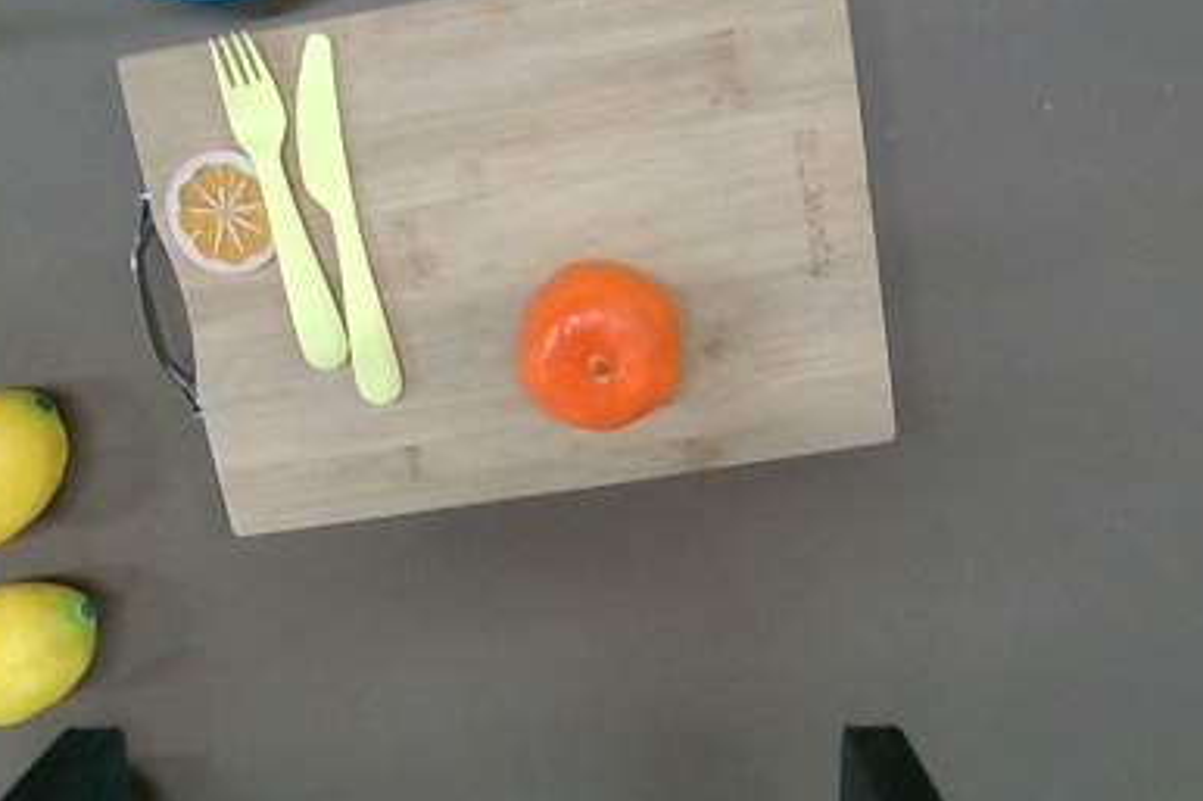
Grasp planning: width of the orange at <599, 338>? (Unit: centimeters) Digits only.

6.8

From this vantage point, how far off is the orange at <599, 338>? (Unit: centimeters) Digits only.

50.7

